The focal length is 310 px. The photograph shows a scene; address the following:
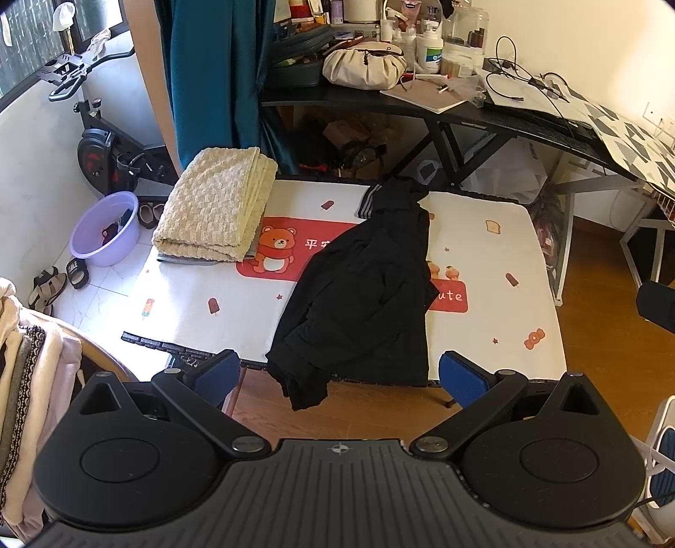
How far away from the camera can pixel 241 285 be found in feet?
2.049

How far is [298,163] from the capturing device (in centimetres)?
93.2

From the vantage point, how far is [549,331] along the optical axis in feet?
1.780

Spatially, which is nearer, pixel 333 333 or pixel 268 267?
pixel 333 333

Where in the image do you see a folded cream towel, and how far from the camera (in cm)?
[217, 202], 65.2 cm

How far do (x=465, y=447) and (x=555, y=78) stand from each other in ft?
4.488

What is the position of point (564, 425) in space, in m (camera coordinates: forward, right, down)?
(0.056, 0.056, 0.036)

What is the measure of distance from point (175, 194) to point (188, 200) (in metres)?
0.050

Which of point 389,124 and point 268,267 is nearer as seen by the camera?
point 268,267

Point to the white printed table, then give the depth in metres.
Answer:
(498,261), 0.647 metres

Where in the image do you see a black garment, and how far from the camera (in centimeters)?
(367, 291), 58.1 centimeters

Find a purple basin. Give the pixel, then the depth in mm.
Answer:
(106, 230), 1497 mm

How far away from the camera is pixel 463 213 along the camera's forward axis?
73.2cm

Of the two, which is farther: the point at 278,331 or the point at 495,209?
the point at 495,209

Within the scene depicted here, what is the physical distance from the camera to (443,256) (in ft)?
2.152

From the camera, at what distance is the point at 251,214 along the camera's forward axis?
2.185 ft

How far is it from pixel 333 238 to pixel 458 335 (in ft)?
1.092

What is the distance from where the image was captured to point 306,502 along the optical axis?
4.4cm

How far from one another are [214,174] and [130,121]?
1398 millimetres

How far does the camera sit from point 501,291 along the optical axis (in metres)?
0.603

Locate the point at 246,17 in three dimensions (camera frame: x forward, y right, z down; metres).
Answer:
(0.491, -0.201, -0.577)
